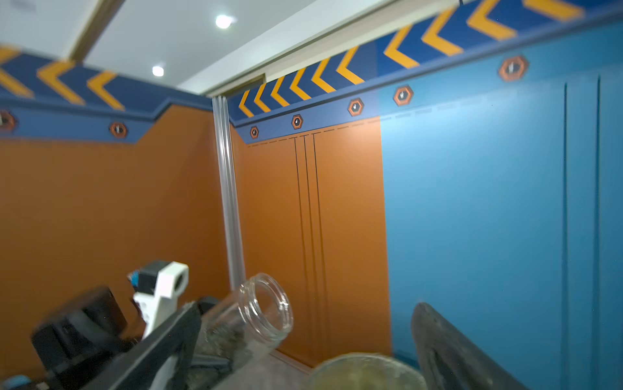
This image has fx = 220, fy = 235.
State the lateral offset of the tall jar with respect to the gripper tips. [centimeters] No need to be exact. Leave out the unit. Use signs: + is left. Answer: +8
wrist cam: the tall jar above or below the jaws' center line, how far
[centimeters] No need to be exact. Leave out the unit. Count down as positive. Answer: +18
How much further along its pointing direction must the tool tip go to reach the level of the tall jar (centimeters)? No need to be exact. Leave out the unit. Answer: 10
